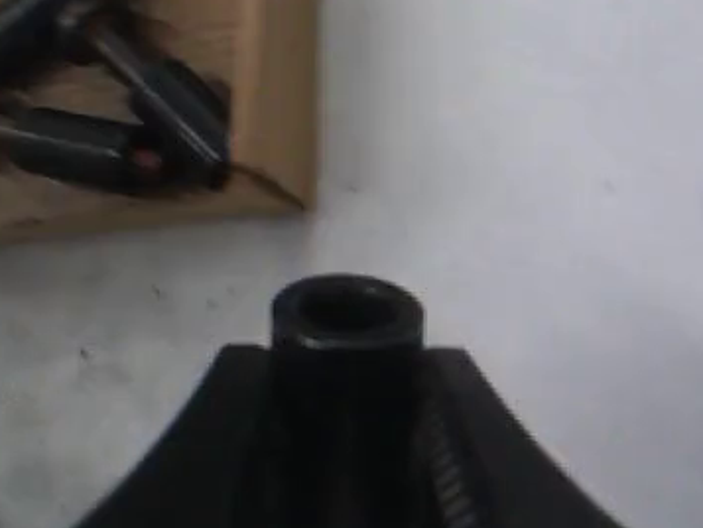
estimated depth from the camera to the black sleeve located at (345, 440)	4 in
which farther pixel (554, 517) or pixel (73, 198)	pixel (73, 198)
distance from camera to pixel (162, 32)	10 in
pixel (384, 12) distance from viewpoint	9 in
